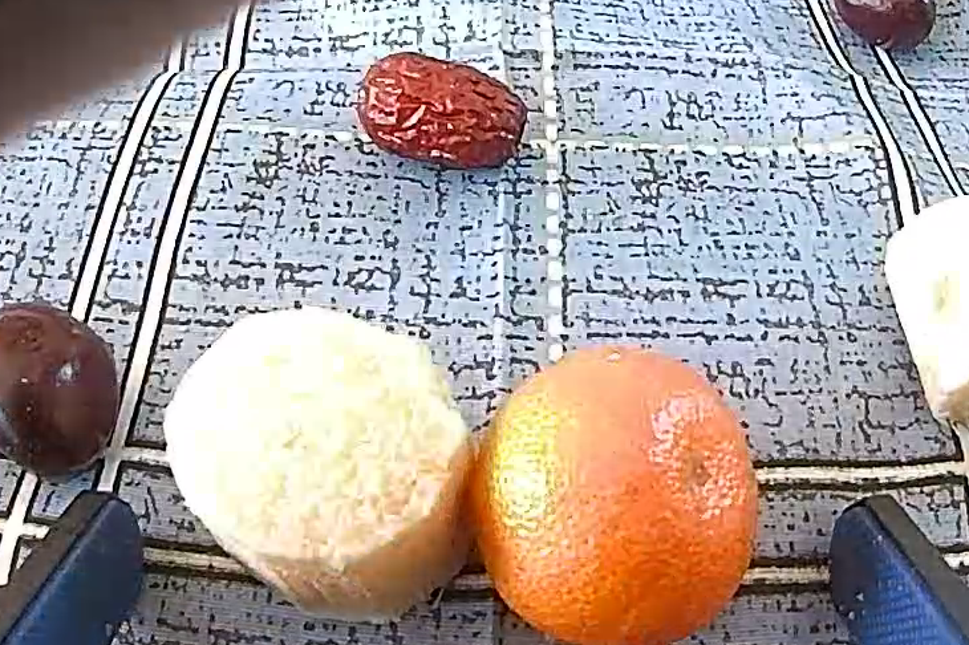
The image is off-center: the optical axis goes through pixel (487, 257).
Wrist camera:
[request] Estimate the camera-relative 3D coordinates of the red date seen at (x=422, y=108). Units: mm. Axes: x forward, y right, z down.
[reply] (144, -12, -27)
